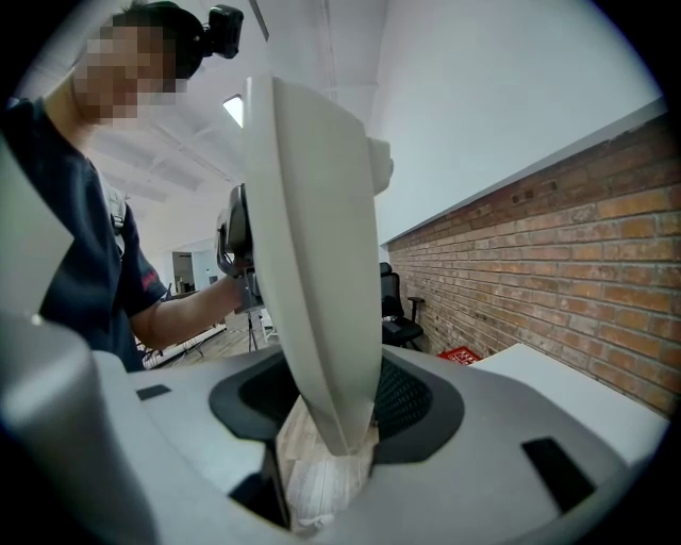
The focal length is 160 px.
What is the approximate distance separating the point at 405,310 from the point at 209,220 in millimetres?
4549

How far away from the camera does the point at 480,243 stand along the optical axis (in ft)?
2.351

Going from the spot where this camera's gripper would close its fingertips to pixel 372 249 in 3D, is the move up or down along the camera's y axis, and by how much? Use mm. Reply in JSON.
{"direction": "up", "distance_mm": 61}

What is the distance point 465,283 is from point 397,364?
3.729 ft

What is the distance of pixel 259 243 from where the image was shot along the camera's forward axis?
0.056m

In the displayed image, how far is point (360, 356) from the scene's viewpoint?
0.078 meters

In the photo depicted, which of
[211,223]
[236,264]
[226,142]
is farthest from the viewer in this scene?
[211,223]

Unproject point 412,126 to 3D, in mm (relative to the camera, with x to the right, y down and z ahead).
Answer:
(550, -1041, 890)

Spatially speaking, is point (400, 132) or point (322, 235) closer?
point (322, 235)

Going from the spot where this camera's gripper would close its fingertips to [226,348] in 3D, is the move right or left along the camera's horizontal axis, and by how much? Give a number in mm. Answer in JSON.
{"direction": "left", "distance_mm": 1887}

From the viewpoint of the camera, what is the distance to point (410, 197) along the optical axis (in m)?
1.256

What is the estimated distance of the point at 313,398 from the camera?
0.073m

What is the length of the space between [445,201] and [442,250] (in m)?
0.467

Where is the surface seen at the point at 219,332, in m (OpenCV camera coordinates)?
(-2.663, 1.473, 3.017)

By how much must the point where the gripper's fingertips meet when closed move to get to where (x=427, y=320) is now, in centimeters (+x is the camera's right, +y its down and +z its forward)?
(92.3, 49.2, 136.7)

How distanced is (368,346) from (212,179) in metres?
4.509

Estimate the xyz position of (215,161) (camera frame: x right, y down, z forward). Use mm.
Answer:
(-2385, -2081, 2348)

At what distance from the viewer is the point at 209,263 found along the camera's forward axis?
137.06 inches

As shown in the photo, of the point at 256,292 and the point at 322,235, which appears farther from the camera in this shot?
the point at 256,292

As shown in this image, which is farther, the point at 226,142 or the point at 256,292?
the point at 226,142

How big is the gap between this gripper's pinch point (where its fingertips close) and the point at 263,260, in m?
0.077

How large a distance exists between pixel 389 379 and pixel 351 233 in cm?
8.3

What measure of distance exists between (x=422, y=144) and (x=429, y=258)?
942 mm

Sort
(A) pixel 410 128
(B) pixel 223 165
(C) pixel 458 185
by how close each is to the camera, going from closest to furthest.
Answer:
1. (C) pixel 458 185
2. (A) pixel 410 128
3. (B) pixel 223 165

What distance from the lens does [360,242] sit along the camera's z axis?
0.229 feet

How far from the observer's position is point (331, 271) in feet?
0.216

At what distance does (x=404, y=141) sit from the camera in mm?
1076
